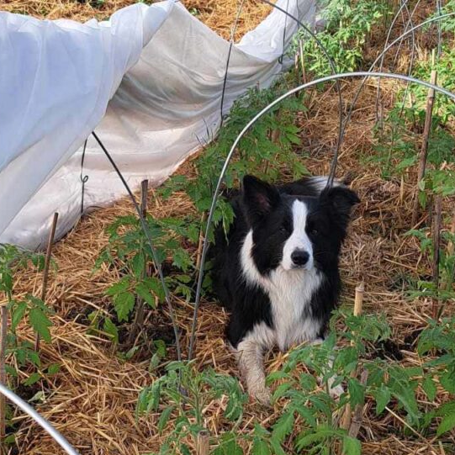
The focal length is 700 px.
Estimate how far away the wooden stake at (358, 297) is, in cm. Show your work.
Edge pixels: (360, 283), (357, 315)
True size ≈ 9.4 cm
Size in pixels = √((360 - 357)² + (315 - 283)²) = 32 px
Depth = focal length · true size / size in pixels = 700 · 9.4 / 32 = 205.6 cm
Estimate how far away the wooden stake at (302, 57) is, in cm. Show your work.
Edge pixels: (300, 38), (303, 82)
True size ≈ 30.8 cm
Size in pixels = √((303 - 300)² + (82 - 38)²) = 44 px
Depth = focal length · true size / size in pixels = 700 · 30.8 / 44 = 490.0 cm
